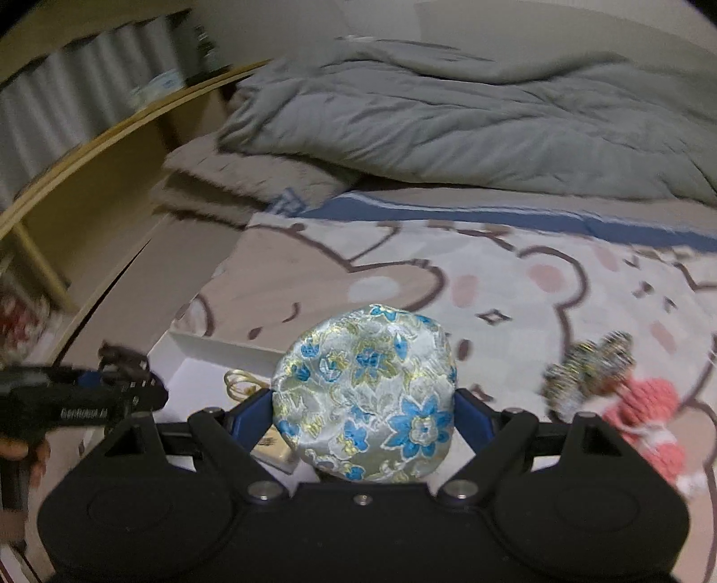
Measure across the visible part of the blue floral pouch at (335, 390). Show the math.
Actual size ≈ 7.2 cm
Edge pixels: (272, 387), (452, 396)
Size in pixels = √((452 - 272)² + (396 - 387)²) = 180 px
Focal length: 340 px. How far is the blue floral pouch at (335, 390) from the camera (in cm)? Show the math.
Distance from the camera = focal length × actual size / size in pixels = 340 × 7.2 / 180 = 13.6 cm
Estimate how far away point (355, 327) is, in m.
0.136
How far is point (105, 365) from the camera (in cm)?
23.3
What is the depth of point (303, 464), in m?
0.276
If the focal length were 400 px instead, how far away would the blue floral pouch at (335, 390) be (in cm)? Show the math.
Distance from the camera = focal length × actual size / size in pixels = 400 × 7.2 / 180 = 16.0 cm
